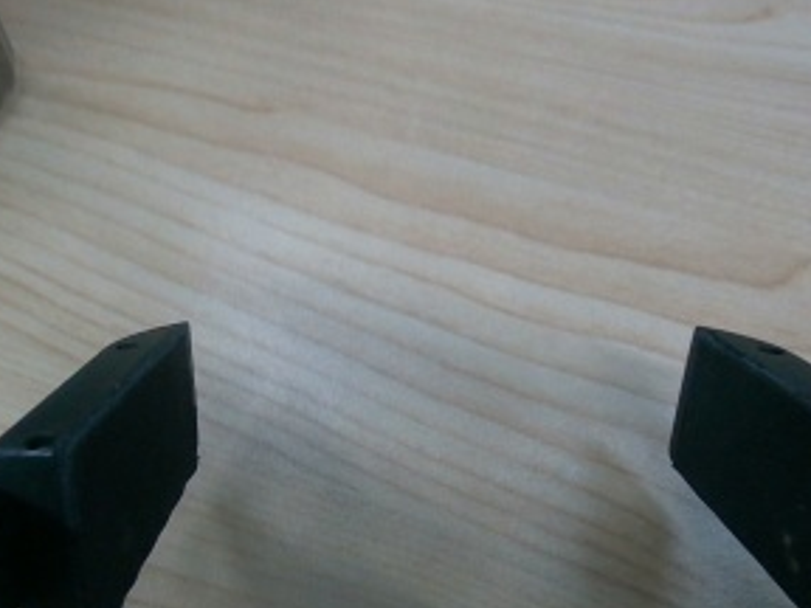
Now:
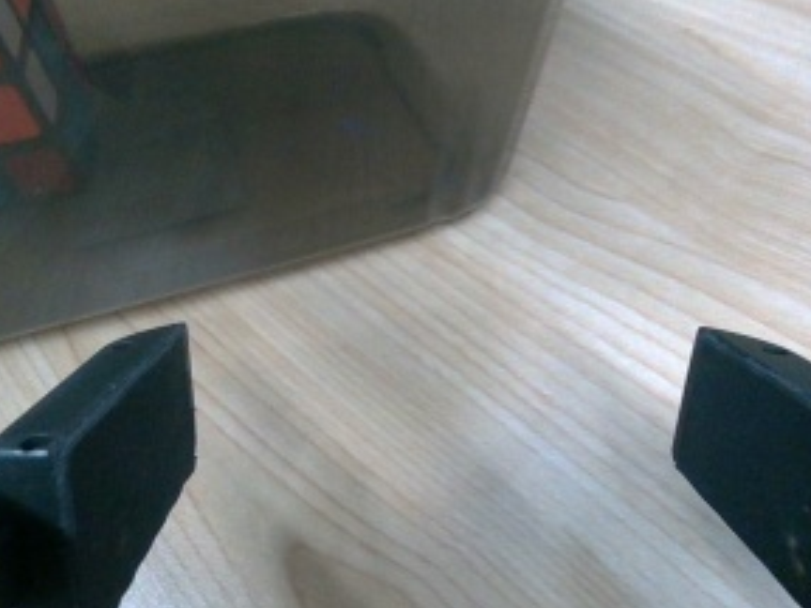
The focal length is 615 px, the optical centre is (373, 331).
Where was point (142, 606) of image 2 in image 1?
out of view
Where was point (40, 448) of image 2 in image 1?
on the gripper
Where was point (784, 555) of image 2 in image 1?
on the gripper
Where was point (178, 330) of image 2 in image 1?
on the gripper
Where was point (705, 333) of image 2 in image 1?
on the gripper
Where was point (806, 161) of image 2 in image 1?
out of view
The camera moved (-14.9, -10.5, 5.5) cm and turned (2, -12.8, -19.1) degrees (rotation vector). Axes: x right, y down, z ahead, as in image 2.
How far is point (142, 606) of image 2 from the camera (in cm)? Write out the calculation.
In image 1: out of view, so can't triangulate
Estimated depth ≈ 11.5 cm
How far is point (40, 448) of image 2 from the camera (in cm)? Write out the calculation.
In image 1: it moves with the camera, so can't triangulate
Estimated depth ≈ 6.1 cm
